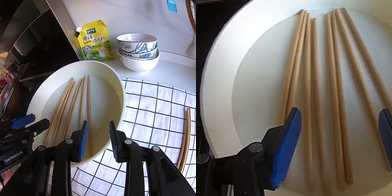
From the lens, the wide white basin at <218, 56> is about 0.208m away.
The direct distance between the wide white basin at <218, 56> and pixel <253, 115> works out to 0.081m.
In this image, the depth of pixel <352, 34> is roughly 0.243m.
As the crow flies, pixel <221, 48> to pixel <316, 170> is 0.175m.
The camera is separated from pixel <253, 115> by 0.227m.
Of pixel <375, 173> and pixel <221, 48>, the more remote from the camera is pixel <221, 48>.
